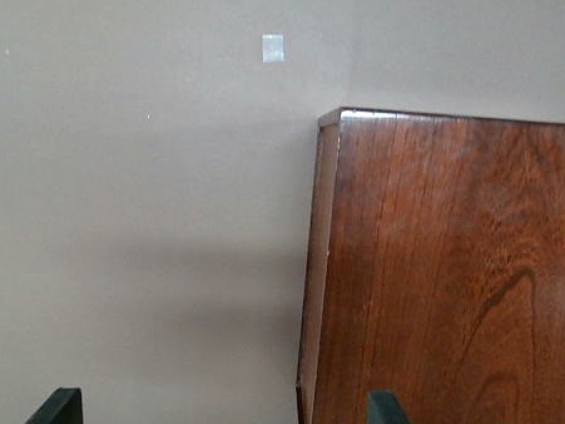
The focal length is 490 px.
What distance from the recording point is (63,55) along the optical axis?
1.824 ft

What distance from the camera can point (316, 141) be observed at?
0.58 m

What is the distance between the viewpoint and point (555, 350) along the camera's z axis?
0.40 meters

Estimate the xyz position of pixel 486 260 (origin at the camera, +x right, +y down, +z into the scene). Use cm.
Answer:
(16.0, 3.8, 38.9)

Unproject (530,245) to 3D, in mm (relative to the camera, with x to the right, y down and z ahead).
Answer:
(193, 26, 388)

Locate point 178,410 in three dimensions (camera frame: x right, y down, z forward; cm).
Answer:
(-13.6, 25.9, 62.2)

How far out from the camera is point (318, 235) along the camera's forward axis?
1.538 ft

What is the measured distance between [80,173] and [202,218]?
15.8cm

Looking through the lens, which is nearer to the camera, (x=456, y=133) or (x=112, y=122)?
(x=456, y=133)

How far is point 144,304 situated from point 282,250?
0.19 metres

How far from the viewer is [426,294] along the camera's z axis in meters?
0.39

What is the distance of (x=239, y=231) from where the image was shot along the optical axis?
0.59 metres

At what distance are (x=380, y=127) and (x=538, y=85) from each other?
0.31m

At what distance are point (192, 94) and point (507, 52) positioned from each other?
36.7cm

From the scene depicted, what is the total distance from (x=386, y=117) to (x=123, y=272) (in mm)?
385

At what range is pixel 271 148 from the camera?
1.897 ft

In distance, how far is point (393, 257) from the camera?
38.7 centimetres

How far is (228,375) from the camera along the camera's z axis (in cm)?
61.6

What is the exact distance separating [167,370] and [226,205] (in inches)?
8.99

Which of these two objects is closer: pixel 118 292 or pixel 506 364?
pixel 506 364

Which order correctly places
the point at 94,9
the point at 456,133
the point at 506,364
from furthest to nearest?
the point at 94,9, the point at 506,364, the point at 456,133

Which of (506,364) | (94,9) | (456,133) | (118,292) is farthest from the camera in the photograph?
(118,292)
